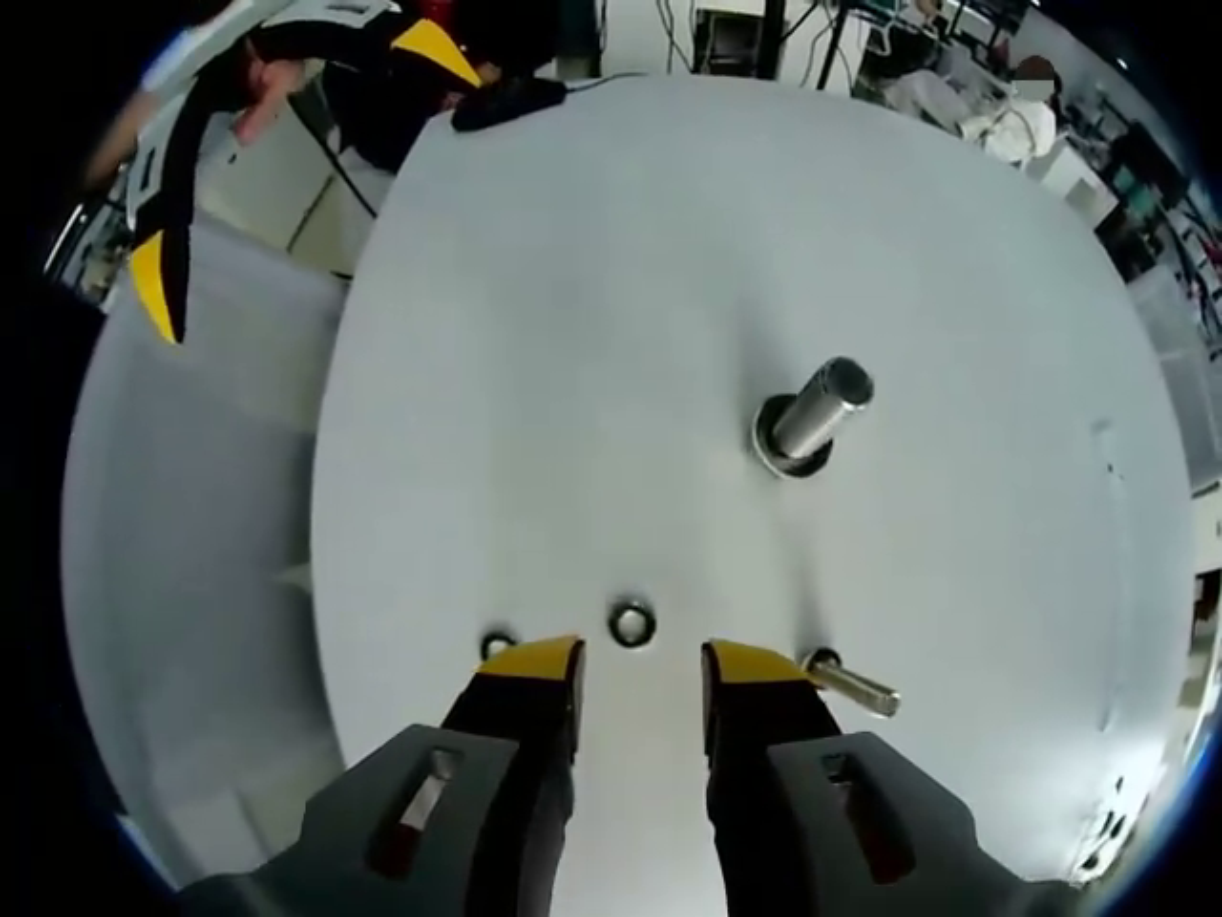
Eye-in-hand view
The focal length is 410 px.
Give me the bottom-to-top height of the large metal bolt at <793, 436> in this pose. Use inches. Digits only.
2.6
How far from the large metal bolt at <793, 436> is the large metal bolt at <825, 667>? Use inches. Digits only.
3.6
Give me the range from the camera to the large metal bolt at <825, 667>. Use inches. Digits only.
5.1
